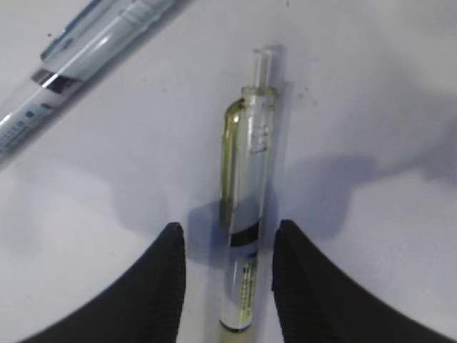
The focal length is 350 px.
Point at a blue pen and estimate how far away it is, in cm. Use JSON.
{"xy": [86, 39], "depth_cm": 10.1}
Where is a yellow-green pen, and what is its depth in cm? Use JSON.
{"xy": [246, 214], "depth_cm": 11.3}
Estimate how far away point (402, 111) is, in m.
0.111
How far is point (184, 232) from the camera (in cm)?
12.7
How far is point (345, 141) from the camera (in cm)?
11.5
